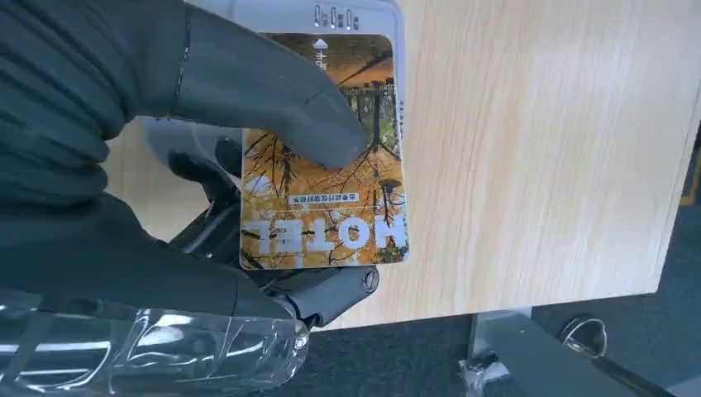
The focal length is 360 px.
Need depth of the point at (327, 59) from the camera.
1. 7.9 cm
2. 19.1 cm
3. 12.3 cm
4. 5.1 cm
3. 12.3 cm
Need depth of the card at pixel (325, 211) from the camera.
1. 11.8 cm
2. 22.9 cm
1. 11.8 cm
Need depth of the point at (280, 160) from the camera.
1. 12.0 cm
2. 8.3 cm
1. 12.0 cm
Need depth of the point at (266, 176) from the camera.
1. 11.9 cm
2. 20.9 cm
1. 11.9 cm
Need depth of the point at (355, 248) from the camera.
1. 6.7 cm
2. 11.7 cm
2. 11.7 cm
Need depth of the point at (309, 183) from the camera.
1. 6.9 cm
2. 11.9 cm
2. 11.9 cm
